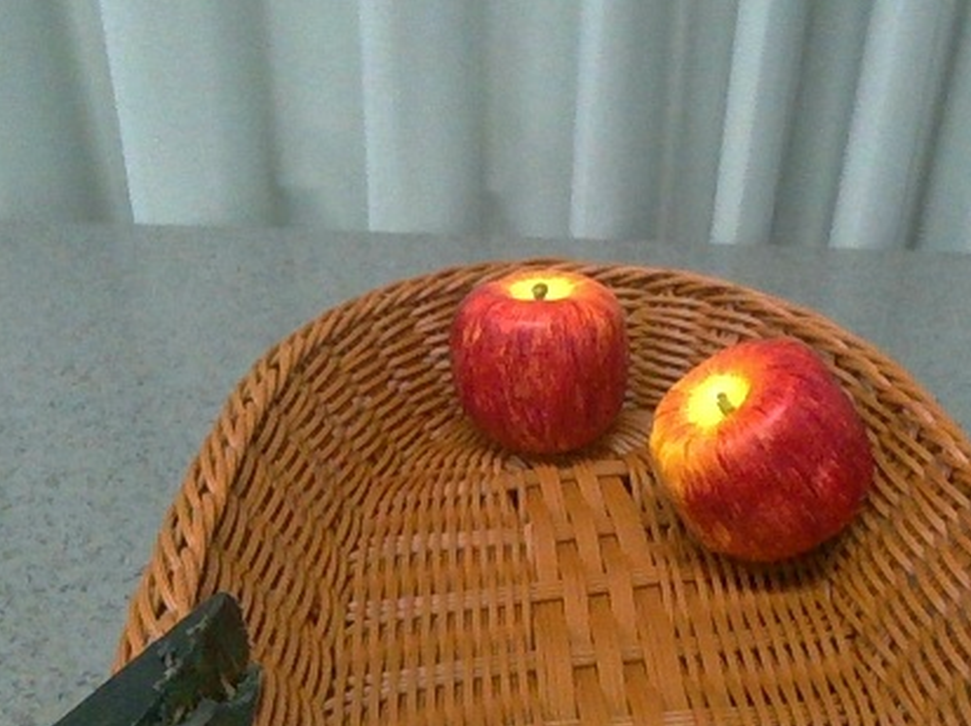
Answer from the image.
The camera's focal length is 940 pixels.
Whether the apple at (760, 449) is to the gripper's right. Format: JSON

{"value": true}

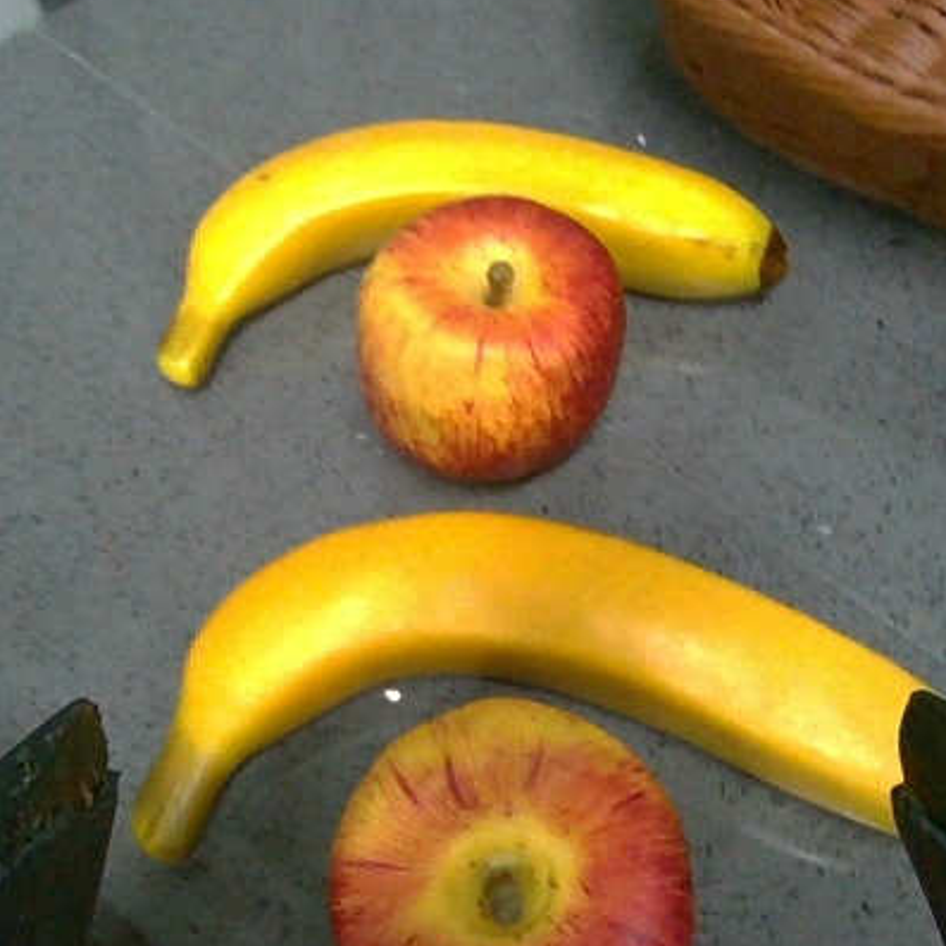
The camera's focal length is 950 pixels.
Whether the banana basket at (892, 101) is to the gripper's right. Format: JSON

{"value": true}

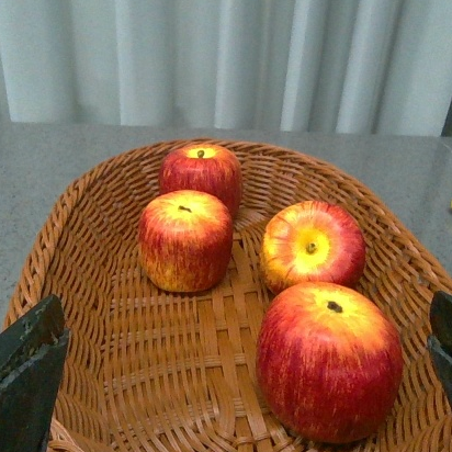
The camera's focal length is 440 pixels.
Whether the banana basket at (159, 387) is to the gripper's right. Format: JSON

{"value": false}

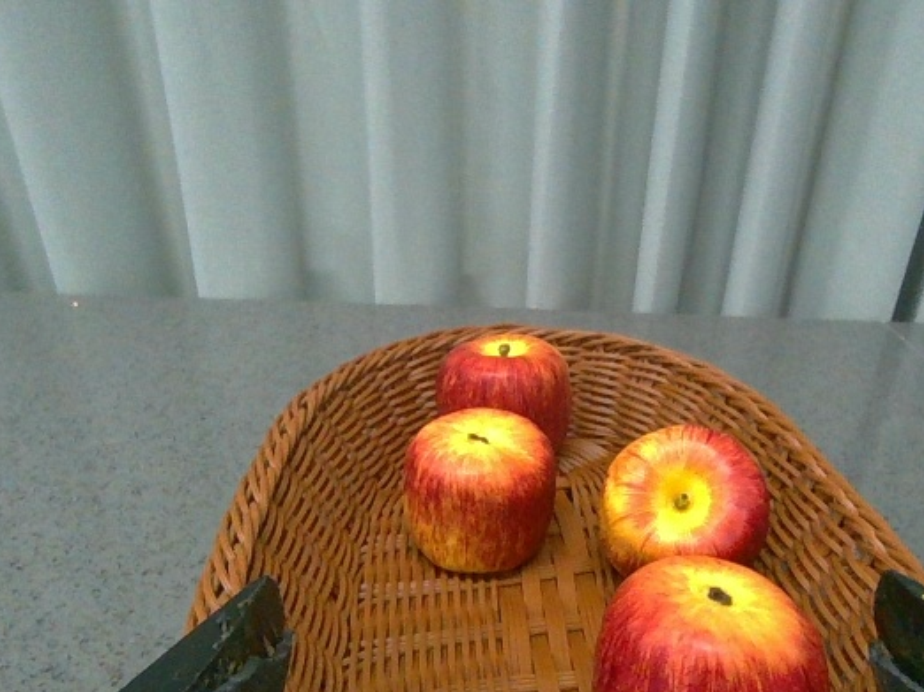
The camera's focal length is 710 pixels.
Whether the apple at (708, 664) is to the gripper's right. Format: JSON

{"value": true}

